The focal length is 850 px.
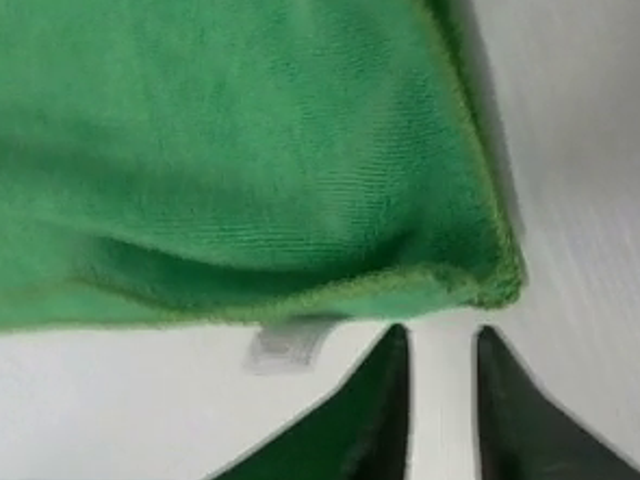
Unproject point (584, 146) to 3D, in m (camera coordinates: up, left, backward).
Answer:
(0.019, -0.052, -0.162)

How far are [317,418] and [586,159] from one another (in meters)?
0.09

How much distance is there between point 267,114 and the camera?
200 mm

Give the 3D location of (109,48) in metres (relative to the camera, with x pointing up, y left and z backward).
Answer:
(0.047, 0.051, -0.220)

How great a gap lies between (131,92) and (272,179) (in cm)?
4.5

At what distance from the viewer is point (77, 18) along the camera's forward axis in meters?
0.22

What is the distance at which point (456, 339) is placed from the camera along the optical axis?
209 millimetres

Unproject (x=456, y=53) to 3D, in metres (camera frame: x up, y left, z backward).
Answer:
(0.037, -0.027, -0.167)

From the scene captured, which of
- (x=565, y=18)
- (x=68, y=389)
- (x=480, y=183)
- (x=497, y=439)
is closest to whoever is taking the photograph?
(x=497, y=439)

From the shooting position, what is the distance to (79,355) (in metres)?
0.32

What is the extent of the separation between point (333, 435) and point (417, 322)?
4.71 inches

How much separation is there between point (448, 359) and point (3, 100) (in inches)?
5.71

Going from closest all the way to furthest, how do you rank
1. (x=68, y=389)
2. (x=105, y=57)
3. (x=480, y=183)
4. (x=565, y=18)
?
1. (x=565, y=18)
2. (x=480, y=183)
3. (x=105, y=57)
4. (x=68, y=389)

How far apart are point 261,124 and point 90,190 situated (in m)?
0.07

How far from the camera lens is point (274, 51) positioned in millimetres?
191

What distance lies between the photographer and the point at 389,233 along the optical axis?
0.20 meters

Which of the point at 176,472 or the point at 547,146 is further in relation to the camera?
the point at 176,472

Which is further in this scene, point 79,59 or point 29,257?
point 29,257

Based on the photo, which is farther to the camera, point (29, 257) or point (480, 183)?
point (29, 257)

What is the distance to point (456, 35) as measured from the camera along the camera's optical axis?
16.5 cm

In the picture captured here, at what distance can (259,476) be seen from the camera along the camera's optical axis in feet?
0.28

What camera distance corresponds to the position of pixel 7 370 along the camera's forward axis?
35.5 centimetres
